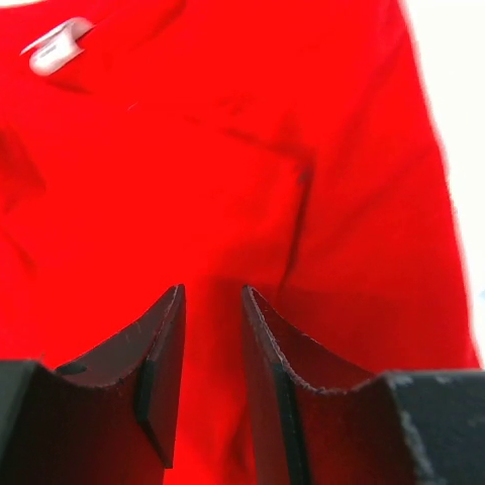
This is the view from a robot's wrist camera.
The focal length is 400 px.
Input: If I draw an arrow from the gripper to the small white neck label at x=58, y=47, does it point left or right?
Output: left
Input: Using clock directions with 12 straight ahead, is the small white neck label at x=58, y=47 nearer 9 o'clock or 3 o'clock for someone behind the camera facing the same way?
Output: 9 o'clock
